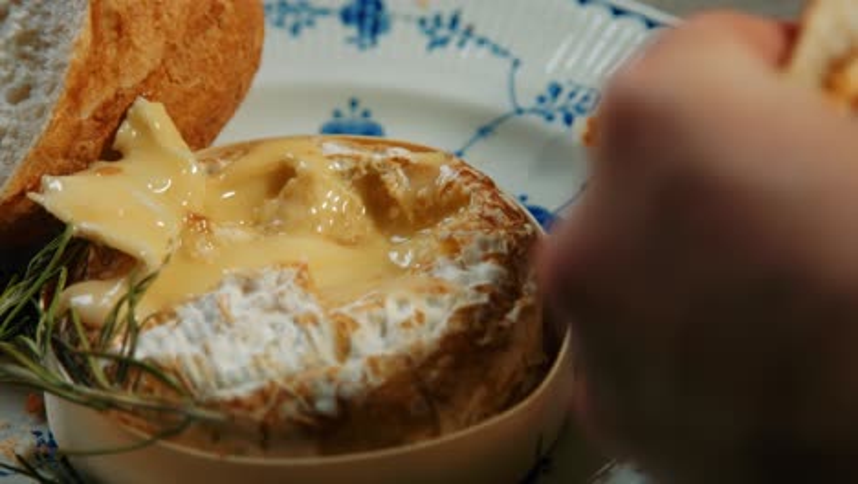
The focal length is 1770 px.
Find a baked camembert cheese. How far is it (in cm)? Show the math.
Position in the image: (312, 285)
Endpoints: (33, 197), (543, 351)
Span in the image = sqrt((543 - 33)^2 + (351 - 197)^2) = 533 px
True span ≈ 11.3 cm
Distance from the camera = focal length * true span / span in the image = 1770 * 11.3 / 533 = 37.5 cm
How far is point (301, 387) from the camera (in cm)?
35.3
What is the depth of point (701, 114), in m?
0.277
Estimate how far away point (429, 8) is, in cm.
54.1
